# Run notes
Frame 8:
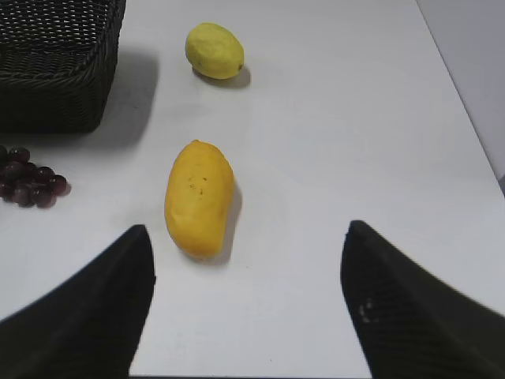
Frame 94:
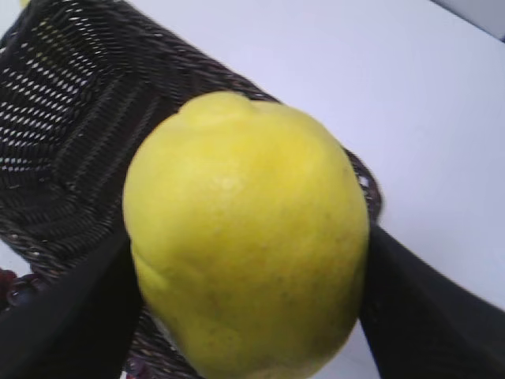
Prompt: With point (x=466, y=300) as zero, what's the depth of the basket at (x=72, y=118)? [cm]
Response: 29.7

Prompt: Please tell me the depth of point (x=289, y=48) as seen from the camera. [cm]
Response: 35.5

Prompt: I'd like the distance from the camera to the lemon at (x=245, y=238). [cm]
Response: 8.2

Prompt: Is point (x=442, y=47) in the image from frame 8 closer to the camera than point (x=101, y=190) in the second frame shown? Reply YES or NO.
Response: NO

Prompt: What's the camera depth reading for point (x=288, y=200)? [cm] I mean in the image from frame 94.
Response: 8.4

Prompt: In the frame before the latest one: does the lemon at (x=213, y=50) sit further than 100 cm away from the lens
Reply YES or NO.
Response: NO

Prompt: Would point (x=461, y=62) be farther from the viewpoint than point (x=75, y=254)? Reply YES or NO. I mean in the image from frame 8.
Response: YES

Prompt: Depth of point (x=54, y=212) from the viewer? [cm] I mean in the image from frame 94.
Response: 33.2

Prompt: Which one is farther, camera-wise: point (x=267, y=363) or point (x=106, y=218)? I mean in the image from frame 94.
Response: point (x=106, y=218)

